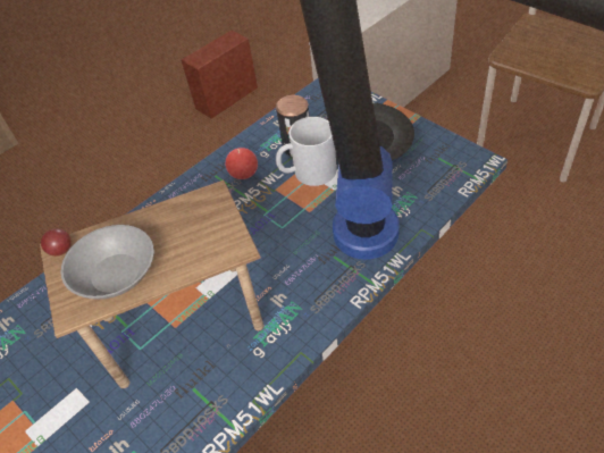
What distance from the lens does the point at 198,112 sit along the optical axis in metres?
2.892

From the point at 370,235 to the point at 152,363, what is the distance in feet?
1.410

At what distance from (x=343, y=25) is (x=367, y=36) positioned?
63.13 inches

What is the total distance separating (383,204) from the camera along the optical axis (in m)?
0.992

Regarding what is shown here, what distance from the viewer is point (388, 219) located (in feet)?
3.646

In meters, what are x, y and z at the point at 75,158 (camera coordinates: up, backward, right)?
(0.306, -2.763, -1.004)

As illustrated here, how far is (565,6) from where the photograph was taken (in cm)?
67.0

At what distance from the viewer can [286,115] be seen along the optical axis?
47.31 inches

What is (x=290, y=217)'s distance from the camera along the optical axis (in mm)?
1186

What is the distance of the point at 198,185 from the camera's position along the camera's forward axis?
49.85 inches

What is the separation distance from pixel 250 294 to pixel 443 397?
3.775 ft

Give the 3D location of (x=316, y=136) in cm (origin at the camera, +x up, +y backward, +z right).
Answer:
(18.7, -124.2, 3.0)

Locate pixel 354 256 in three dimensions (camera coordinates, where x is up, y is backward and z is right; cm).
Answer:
(-5.4, -109.7, 9.8)

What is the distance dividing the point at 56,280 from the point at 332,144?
0.555 meters

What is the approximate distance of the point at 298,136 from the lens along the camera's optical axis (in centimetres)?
122.6

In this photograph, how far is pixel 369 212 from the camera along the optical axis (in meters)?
1.011
